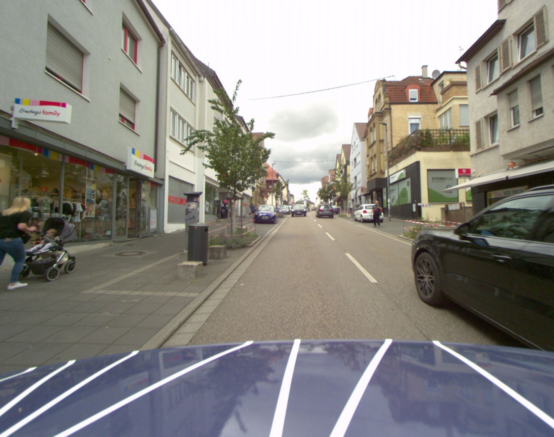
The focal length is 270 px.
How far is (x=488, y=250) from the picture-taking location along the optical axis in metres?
2.95

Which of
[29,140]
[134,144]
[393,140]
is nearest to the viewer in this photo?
[29,140]

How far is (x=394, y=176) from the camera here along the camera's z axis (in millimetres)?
24024

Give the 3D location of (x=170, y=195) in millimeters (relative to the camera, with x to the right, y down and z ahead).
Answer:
(-5420, -1193, 14424)

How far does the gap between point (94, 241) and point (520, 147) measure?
15.4 m

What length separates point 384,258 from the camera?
800 centimetres

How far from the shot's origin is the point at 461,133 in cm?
2261

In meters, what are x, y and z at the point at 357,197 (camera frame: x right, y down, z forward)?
(12.95, -3.44, 41.73)

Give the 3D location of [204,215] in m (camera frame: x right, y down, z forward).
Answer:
(-4.62, -0.26, 18.06)

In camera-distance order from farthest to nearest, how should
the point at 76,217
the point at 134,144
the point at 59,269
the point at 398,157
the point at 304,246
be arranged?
the point at 398,157
the point at 134,144
the point at 304,246
the point at 76,217
the point at 59,269

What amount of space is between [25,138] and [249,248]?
6.54 m

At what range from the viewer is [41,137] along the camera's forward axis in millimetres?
7081

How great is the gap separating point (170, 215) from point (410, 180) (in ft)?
58.2

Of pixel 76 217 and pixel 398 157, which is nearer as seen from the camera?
pixel 76 217

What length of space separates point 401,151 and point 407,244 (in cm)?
1497

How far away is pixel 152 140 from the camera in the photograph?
1328 cm

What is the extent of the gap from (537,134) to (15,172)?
16.2 m

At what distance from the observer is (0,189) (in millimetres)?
7410

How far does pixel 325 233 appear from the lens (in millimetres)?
14868

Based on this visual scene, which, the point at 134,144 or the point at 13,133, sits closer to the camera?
the point at 13,133

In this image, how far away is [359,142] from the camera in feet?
130

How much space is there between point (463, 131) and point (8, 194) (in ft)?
82.5

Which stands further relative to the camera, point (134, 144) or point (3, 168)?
point (134, 144)
